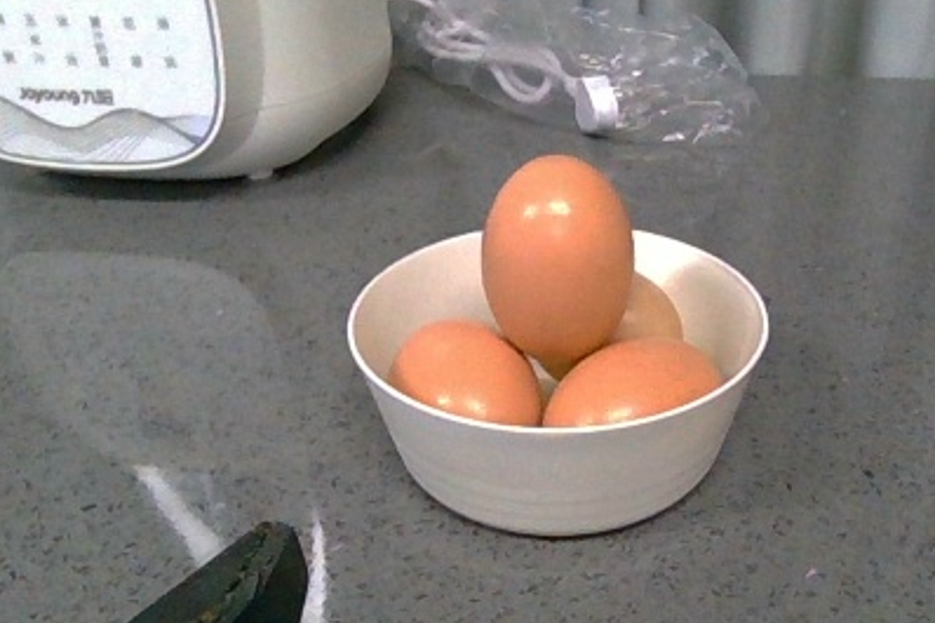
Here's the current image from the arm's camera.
### Which gripper side, left or right, should face away from the egg at x=452, y=365 for a sideways push, as the camera sees it?
right

### Which direction in the picture, right or left, would the egg at x=452, y=365 travel if it were pushed directly toward the gripper?
right

